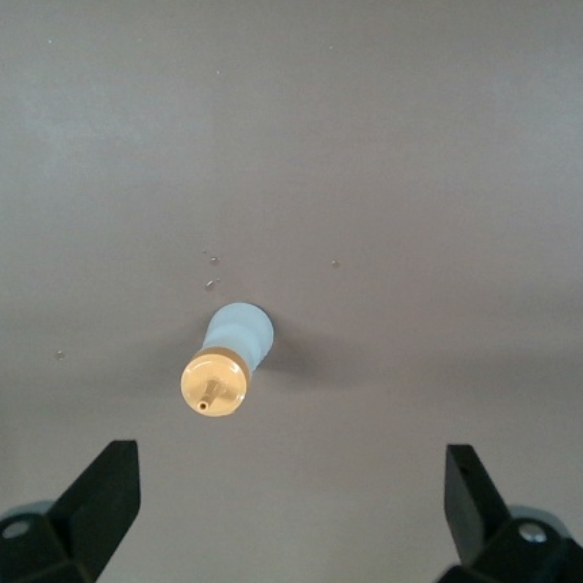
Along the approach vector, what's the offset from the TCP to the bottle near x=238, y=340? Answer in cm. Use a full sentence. Measured along the approach axis, the fingertips are short of the bottle near x=238, y=340 by 29.5 cm.
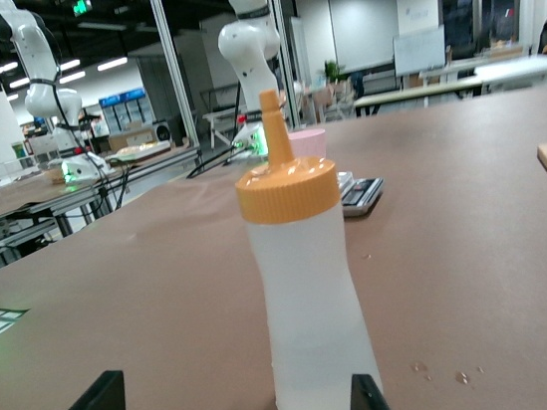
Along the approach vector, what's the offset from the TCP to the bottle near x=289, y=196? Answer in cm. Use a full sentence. Measured along the approach axis, the fingertips are short of the bottle near x=289, y=196 by 2.3 cm.
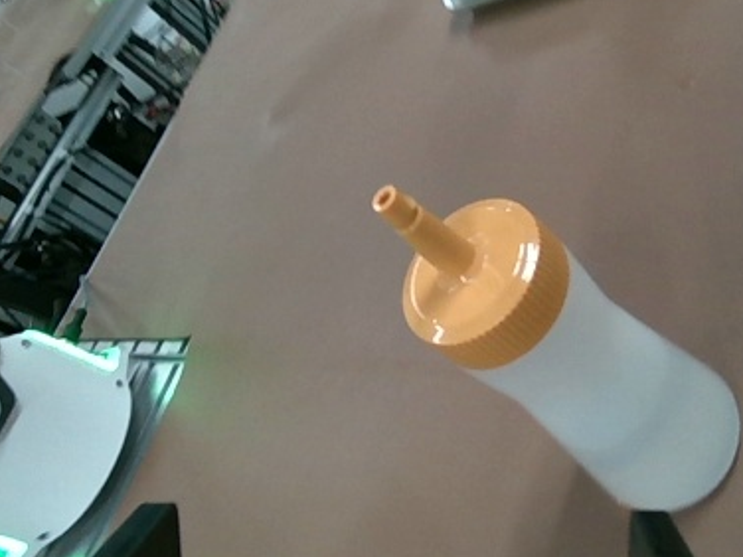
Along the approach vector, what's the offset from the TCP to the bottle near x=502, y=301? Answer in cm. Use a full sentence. Measured along the approach axis, the fingertips are short of the bottle near x=502, y=301 by 6.4 cm.
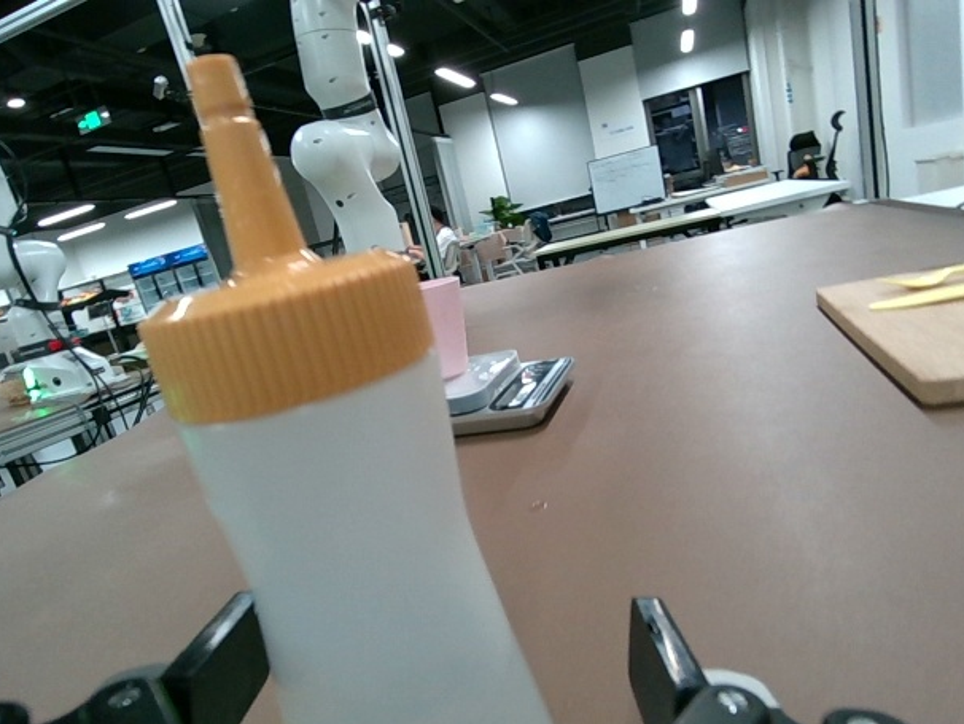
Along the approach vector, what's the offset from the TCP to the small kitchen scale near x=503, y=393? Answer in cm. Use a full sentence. Measured along the approach axis, the fingertips are short of the small kitchen scale near x=503, y=393 by 36.7 cm.
